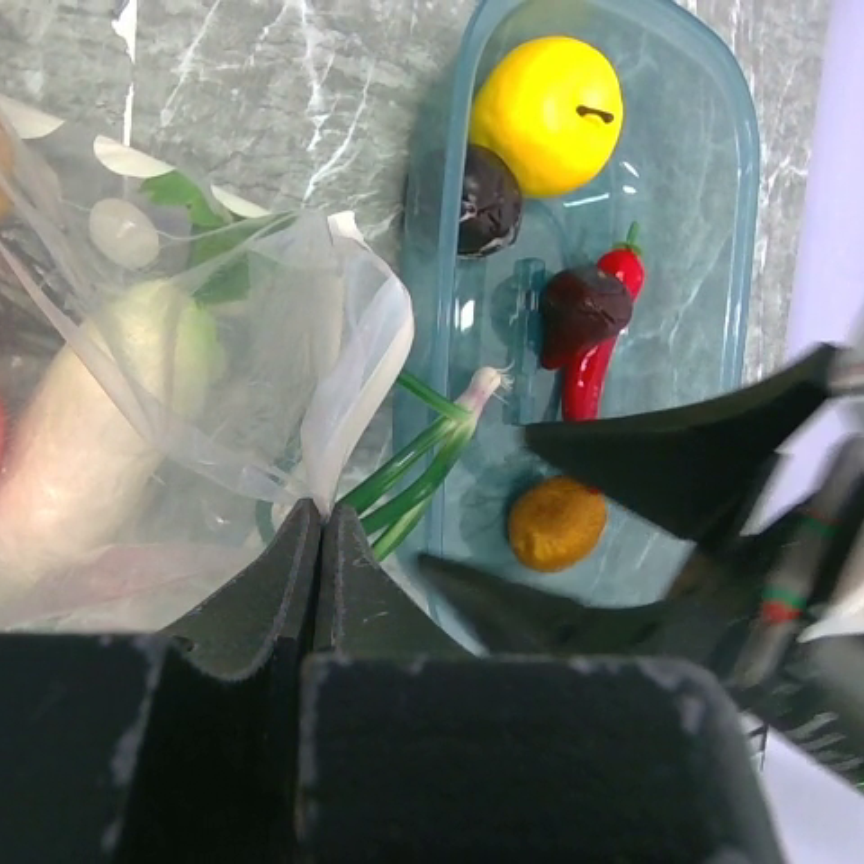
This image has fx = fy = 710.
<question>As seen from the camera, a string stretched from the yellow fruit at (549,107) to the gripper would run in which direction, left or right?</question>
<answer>Left.</answer>
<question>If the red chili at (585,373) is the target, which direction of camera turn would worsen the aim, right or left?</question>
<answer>Left.</answer>
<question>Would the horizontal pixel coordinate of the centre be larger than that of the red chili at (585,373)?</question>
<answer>No.</answer>
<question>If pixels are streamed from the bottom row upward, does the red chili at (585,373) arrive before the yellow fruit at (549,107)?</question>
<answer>Yes.</answer>
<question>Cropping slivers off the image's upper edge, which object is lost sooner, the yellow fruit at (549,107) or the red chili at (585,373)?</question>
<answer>The yellow fruit.</answer>
